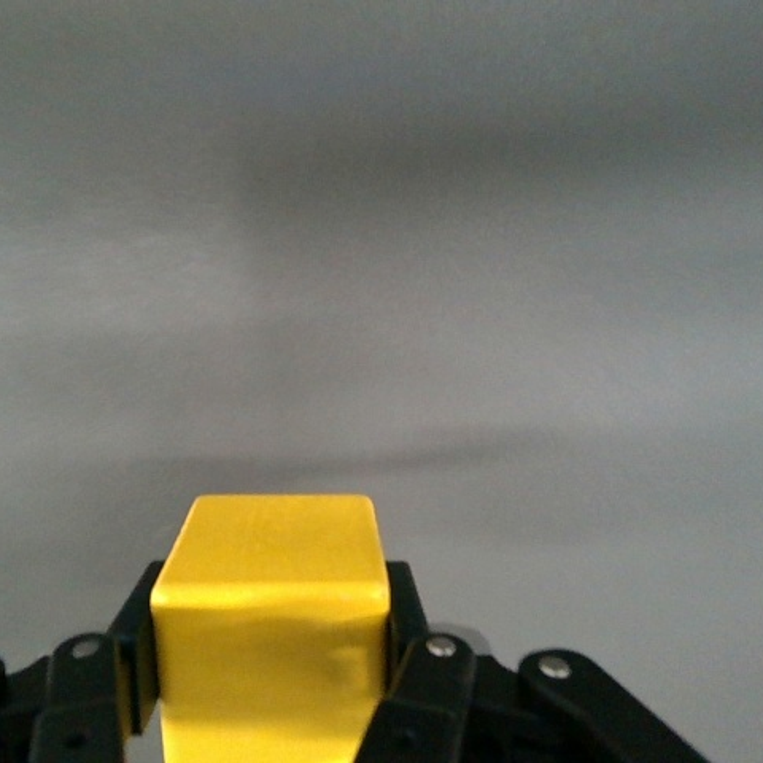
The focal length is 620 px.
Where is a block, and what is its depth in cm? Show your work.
Position in the image: (272, 592)
Endpoints: (154, 629), (385, 629)
Apparent size = 385 - 154 = 231 px
Physical size ~ 4.7 cm
Depth = focal length * physical size / apparent size = 620 * 4.7 / 231 = 12.6 cm
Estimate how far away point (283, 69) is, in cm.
24.0
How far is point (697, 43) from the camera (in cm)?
23.3
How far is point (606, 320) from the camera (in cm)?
25.8
